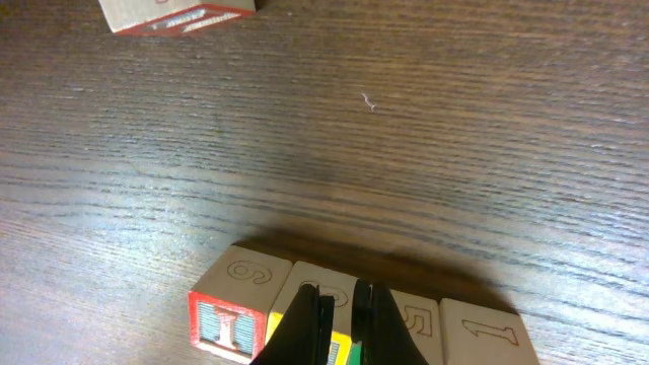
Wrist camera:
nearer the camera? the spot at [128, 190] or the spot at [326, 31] spot at [326, 31]
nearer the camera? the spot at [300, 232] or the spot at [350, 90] spot at [350, 90]
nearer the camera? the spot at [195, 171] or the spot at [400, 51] spot at [400, 51]
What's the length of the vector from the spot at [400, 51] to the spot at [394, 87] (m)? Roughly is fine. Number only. 0.01
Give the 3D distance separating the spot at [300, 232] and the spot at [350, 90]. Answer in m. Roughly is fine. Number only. 0.06
